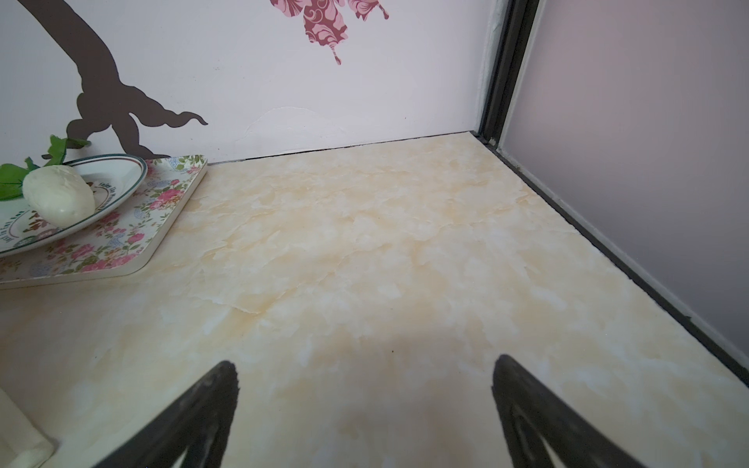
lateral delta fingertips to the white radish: 33.9 centimeters to the left
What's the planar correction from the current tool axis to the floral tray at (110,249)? 27.7 centimeters to the left, then 6.0 centimeters down
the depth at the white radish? 28.7 centimeters
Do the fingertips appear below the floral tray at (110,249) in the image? yes
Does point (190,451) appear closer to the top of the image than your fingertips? no
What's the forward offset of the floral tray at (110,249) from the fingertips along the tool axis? 17.7 centimeters
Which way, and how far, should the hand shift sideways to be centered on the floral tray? 27.7 centimeters to the left
